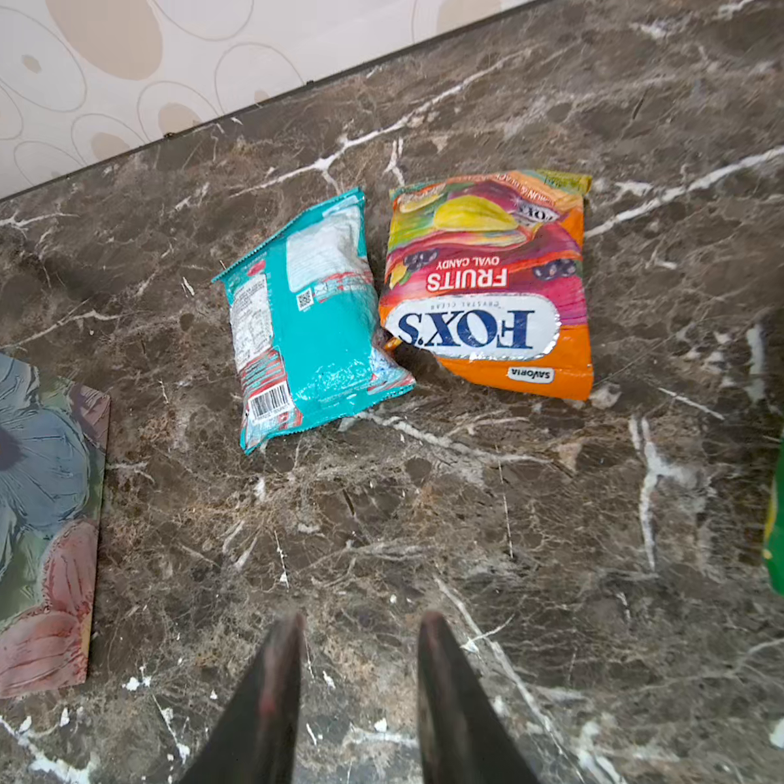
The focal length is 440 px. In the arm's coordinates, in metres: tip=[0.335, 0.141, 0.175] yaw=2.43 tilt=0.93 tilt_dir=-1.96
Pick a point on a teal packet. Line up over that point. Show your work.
Teal packet: pixel (308, 319)
Going straight down, the gripper lands at: (475, 605)
Gap right in the picture ≈ -0.083 m
Gap up in the picture ≈ 0.161 m
Picture right, in the arm's axes = (cos(yaw), sin(yaw)) = (cos(2.43), sin(2.43)) = (-0.757, 0.653)
Picture up, in the arm's axes = (-sin(yaw), cos(yaw)) = (-0.653, -0.757)
Move = gap right · picture right + gap up · picture up = -0.083 · (-0.757, 0.653) + 0.161 · (-0.653, -0.757) = (-0.042, -0.176) m
Goal = tip + move = (0.335, 0.141) + (-0.042, -0.176) = (0.293, -0.035) m
Distance to move = √((-0.042)² + (-0.176)²) = 0.181 m
Lined up to begin with (within 0.02 m)? 0.181 ≥ 0.02, so no
